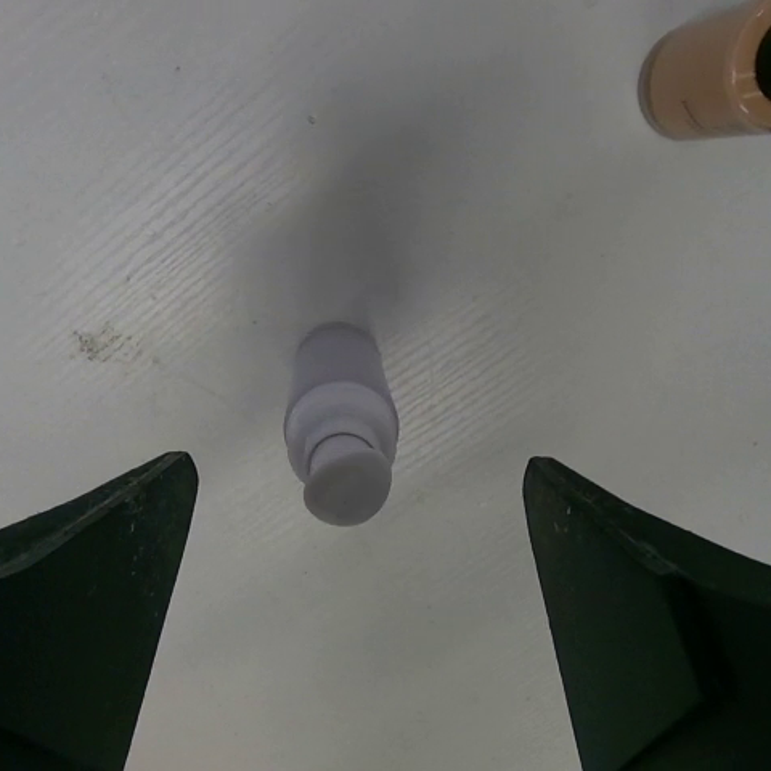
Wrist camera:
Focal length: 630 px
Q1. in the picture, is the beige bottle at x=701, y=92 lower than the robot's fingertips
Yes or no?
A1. no

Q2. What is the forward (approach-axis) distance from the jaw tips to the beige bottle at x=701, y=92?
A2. 10.1 centimeters

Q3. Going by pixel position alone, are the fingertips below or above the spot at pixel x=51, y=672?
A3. above

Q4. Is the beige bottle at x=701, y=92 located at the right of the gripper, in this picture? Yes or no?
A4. yes

